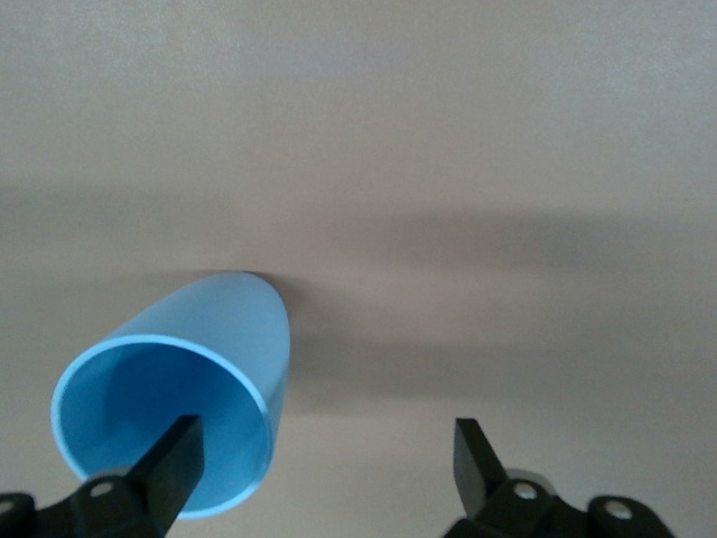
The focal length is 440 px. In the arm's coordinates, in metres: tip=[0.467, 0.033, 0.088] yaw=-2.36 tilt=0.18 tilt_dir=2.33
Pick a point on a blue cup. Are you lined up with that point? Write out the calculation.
Blue cup: at (205, 353)
Where the gripper would land: (341, 326)
Error right in the picture ~ -0.042 m
Error up in the picture ~ 0.036 m (measured in the arm's xy plane; from this camera angle, the point appears below the landing spot)
Picture right, in the arm's axes = (cos(yaw), sin(yaw)) = (cos(-2.36), sin(-2.36)) = (-0.710, -0.704)
Picture up, in the arm's axes = (-sin(yaw), cos(yaw)) = (0.704, -0.710)
Move = error right * picture right + error up * picture up = -0.042 * (-0.710, -0.704) + 0.036 * (0.704, -0.710) = (0.055, 0.004) m
New position = tip + move = (0.467, 0.033) + (0.055, 0.004) = (0.522, 0.037) m
Length of the move = sqrt(0.055**2 + 0.004**2) = 0.055 m
Lined up (within 0.02 m)? 0.055 >= 0.02, so no
